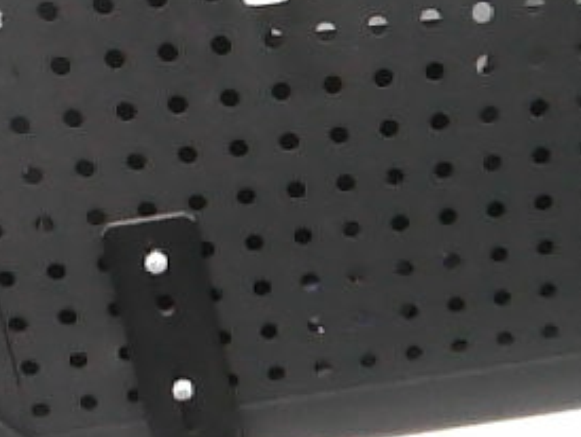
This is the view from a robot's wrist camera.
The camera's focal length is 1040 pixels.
What's the spatial distance between the point at (461, 43) and the point at (22, 35)? In inches, please.

5.1 inches

What's the z-distance of the point at (22, 35) from the camera? In inches, please.

Maybe 12.4 inches.

How far off is the point at (478, 255) from whoever took this picture? In inches, please.

The point at (478, 255) sits about 13.4 inches away.

